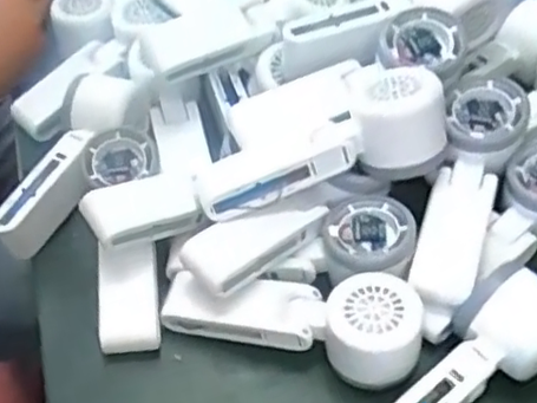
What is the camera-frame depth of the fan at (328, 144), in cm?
47.4
